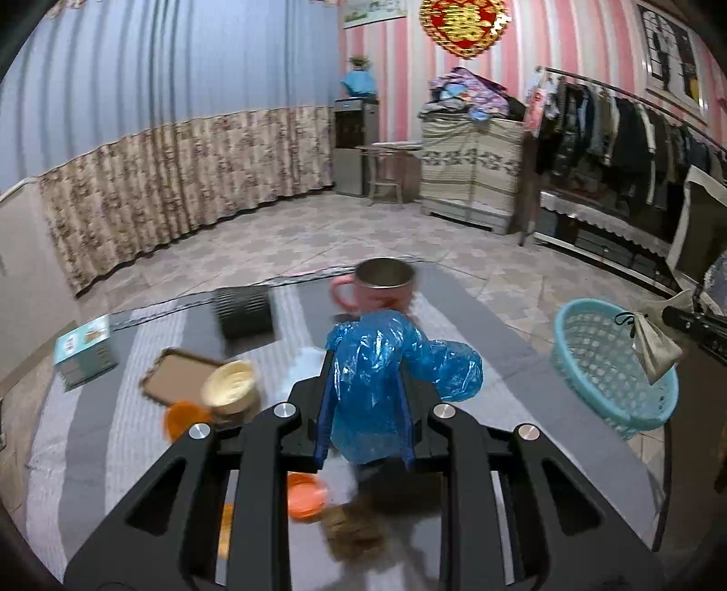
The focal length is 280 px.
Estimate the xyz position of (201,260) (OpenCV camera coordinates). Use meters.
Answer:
(-1.055, -0.188, 1.605)

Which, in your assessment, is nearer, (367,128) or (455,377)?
(455,377)

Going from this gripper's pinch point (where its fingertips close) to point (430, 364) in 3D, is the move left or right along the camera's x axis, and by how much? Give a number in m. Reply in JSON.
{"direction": "right", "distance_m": 0.032}

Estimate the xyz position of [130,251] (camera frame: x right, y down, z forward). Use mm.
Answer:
(-1772, -292, 1573)

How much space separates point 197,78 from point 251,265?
164.2cm

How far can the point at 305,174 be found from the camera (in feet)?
8.749

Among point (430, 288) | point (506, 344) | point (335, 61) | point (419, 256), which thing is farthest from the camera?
point (335, 61)

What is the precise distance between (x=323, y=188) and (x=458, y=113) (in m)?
1.772

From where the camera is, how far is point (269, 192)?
247.6 centimetres

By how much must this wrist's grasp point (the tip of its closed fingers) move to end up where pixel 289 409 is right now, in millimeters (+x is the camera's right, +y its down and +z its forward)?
(-21, 0, -57)

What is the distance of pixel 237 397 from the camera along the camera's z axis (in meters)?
0.224

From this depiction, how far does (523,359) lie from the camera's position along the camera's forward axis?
28.9 centimetres

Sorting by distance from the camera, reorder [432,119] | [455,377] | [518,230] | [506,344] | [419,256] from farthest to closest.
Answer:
[518,230]
[432,119]
[419,256]
[506,344]
[455,377]

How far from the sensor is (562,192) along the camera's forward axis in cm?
160.3

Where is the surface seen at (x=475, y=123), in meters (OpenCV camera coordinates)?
(0.779, -1.157, 1.605)

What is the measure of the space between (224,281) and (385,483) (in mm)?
1435

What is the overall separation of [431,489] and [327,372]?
6.39 inches

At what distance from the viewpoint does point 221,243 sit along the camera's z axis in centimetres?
181.9

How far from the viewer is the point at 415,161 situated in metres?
2.303

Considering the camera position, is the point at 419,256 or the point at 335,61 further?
the point at 335,61

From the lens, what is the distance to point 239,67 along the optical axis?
1.643 meters

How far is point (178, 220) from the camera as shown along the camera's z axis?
1.832 m

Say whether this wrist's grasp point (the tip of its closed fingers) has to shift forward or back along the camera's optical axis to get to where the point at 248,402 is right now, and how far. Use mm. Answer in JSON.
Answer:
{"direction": "forward", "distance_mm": 95}

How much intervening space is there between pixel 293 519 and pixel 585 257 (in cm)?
233.3

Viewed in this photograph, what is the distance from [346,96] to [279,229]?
170.8 cm

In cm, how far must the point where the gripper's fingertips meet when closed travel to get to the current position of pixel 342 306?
23.1

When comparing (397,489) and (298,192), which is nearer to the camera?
(397,489)
